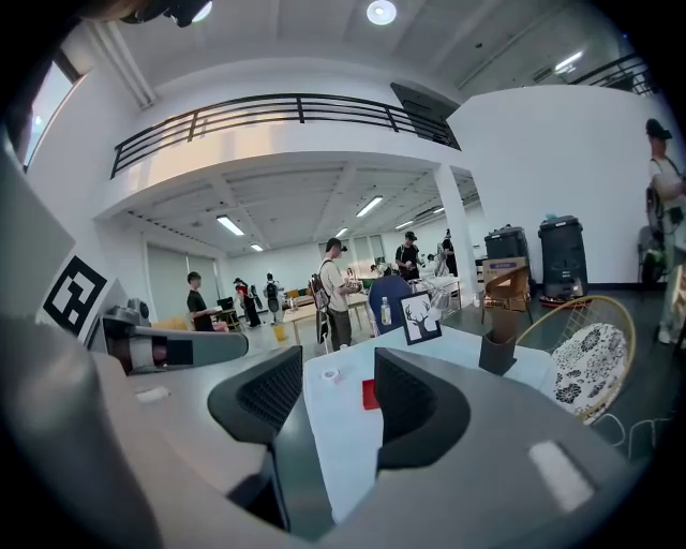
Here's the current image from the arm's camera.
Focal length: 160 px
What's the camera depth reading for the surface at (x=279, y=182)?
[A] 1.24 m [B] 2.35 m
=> B
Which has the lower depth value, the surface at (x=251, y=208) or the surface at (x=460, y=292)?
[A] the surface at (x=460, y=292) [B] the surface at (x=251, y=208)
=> A
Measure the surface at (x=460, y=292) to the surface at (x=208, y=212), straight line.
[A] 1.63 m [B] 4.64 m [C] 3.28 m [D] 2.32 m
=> B
